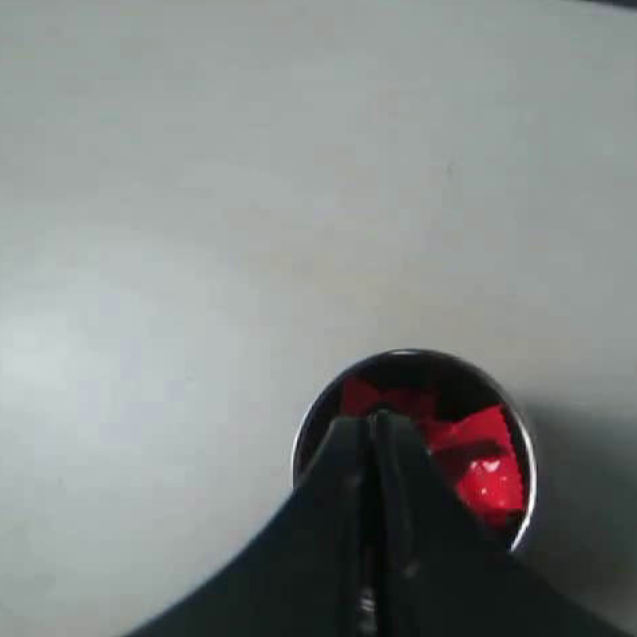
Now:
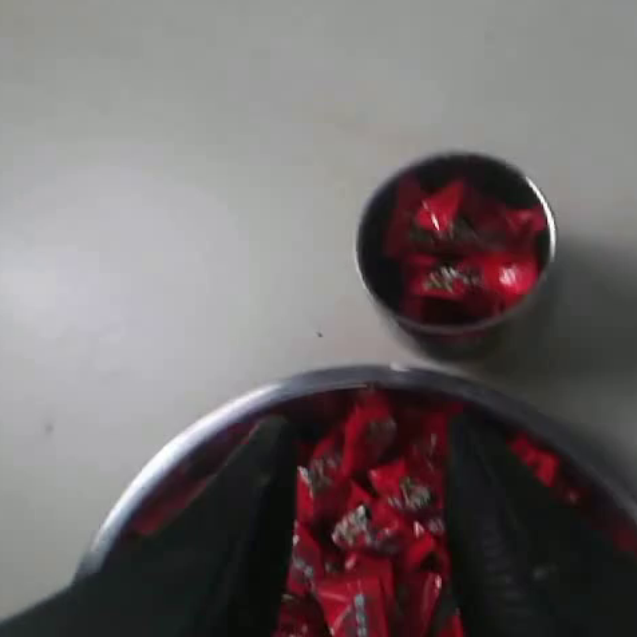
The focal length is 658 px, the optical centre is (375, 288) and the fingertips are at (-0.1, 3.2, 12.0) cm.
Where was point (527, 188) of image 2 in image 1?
[489, 389]
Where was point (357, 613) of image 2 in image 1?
out of view
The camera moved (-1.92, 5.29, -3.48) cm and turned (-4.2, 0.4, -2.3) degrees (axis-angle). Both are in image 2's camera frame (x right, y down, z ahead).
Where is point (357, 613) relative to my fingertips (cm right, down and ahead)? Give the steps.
In image 1: out of view, so can't triangulate
Depth by eye: about 23.8 cm
Right of the camera = (x - centre x) * depth / focal length = (357 - 375) * 23.8 / 658 = -0.7 cm
Down from the camera = (y - centre y) * depth / focal length = (613 - 288) * 23.8 / 658 = 11.8 cm
From the fingertips = (right, down, depth) - fingertips = (-0.7, 11.8, 23.8) - (-0.1, 3.2, 12.0) = (-0.6, 8.6, 11.8) cm
Would closing now pinch that exact spot? no
